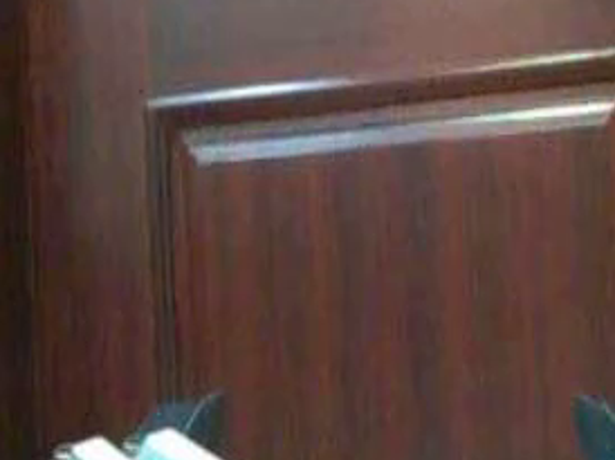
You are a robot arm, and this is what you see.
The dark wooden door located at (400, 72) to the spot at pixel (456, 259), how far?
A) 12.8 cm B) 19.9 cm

A

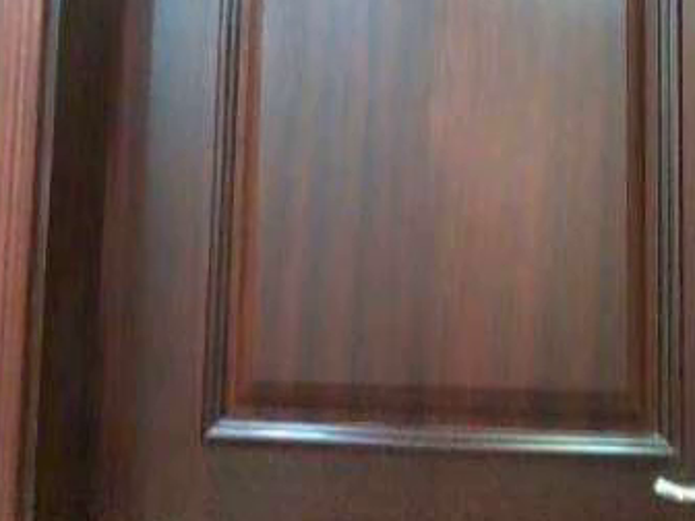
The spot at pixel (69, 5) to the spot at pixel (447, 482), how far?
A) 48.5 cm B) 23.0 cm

A

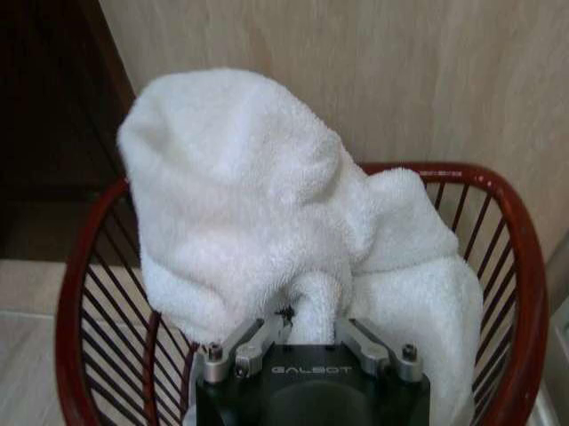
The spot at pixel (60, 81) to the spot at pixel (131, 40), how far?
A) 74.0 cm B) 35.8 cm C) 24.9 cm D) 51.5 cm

C

